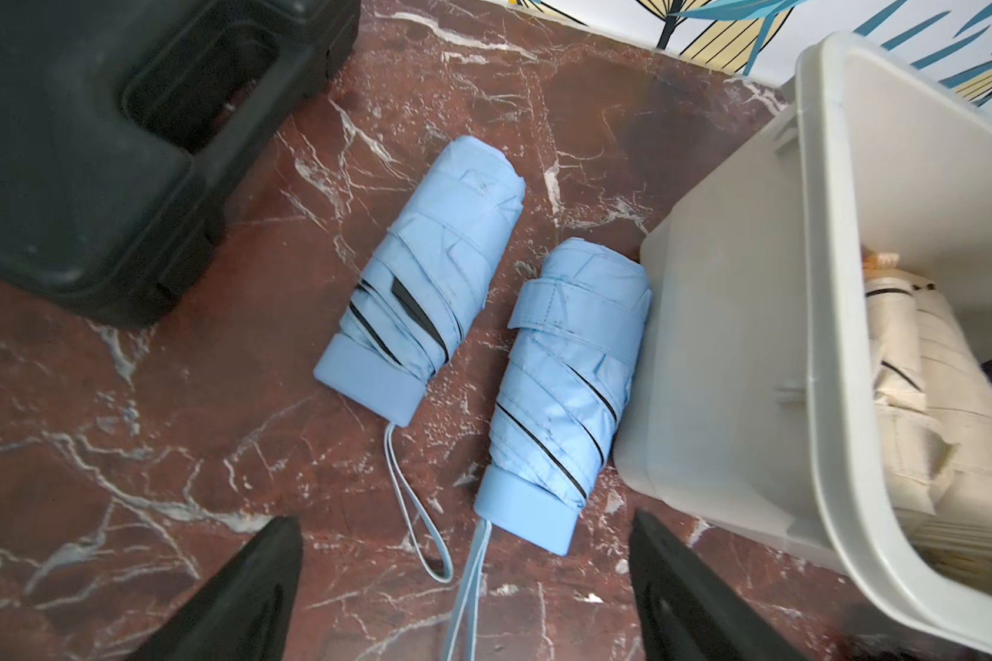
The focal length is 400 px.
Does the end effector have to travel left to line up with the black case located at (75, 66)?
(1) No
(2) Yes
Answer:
(2)
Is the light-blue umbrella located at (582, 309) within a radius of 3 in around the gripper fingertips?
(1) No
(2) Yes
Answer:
(1)
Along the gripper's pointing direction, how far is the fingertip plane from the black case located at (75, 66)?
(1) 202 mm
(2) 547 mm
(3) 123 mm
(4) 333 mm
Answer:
(3)
